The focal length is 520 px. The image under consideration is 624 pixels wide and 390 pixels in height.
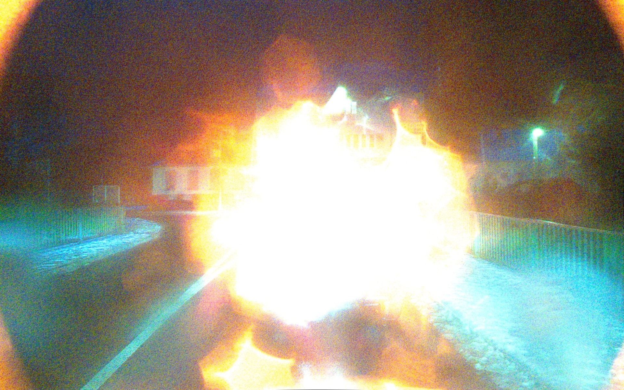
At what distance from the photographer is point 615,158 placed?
13.8 metres

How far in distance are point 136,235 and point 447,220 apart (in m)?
9.57

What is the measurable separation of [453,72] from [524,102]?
2831 mm

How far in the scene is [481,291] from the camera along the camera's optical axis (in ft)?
23.9

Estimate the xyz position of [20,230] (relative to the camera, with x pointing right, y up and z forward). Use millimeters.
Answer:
(-6430, -798, 11399)

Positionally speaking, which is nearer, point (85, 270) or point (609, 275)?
point (609, 275)

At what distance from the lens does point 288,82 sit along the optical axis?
173 ft

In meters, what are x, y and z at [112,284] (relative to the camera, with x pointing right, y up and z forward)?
(-3.41, -1.47, 8.76)

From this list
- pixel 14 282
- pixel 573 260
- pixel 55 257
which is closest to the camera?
pixel 573 260

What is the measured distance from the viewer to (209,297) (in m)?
7.40

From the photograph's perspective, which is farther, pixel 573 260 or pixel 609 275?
pixel 573 260

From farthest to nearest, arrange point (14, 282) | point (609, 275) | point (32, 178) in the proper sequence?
1. point (32, 178)
2. point (14, 282)
3. point (609, 275)

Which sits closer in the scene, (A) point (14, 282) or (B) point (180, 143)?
(A) point (14, 282)

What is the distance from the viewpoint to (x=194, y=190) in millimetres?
51116

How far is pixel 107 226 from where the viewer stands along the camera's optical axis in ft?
52.7

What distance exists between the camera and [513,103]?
16.2 m

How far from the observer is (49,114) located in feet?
205

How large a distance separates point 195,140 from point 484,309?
65.9 meters

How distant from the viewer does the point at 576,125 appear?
14118mm

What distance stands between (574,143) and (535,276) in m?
8.00

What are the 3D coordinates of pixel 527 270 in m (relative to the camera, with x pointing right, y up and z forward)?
(3.51, -1.25, 8.75)

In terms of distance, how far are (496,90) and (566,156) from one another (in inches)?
93.0

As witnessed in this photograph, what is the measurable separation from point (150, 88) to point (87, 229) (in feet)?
214
